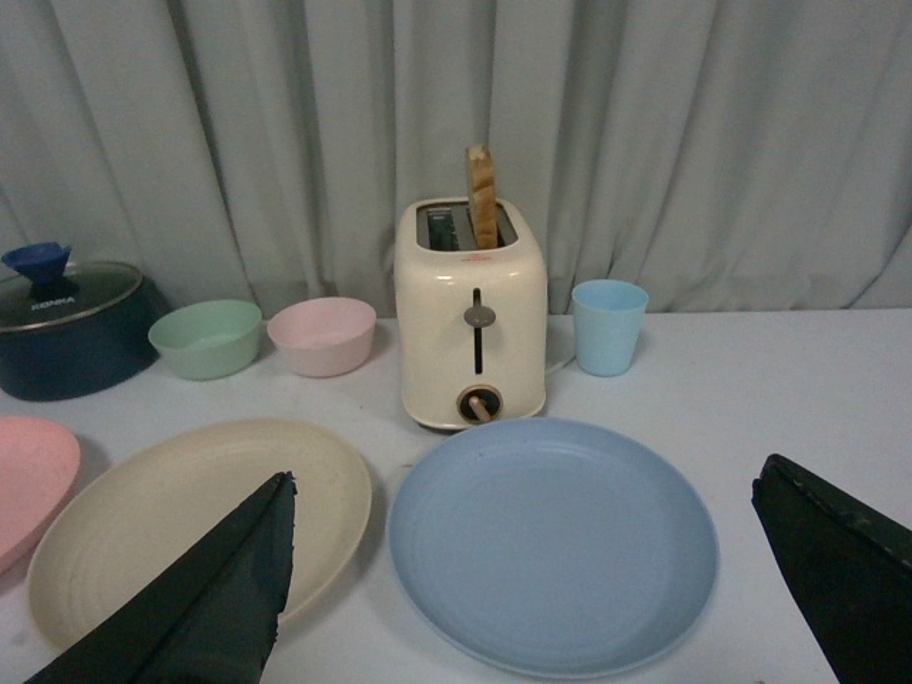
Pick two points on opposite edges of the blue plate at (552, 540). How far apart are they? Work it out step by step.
Physical size: about 21.9 cm
Edge pixels: (391, 547), (717, 547)
Size in the image = 717 - 391 = 326 px
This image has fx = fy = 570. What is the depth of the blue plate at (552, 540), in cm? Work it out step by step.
Distance = focal length * physical size / size in the image = 570 * 21.9 / 326 = 38.3 cm
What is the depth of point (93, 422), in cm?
56.6
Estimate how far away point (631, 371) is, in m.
0.61
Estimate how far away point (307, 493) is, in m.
0.45
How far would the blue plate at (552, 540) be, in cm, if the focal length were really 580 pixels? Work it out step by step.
Distance = focal length * physical size / size in the image = 580 * 21.9 / 326 = 39.0 cm
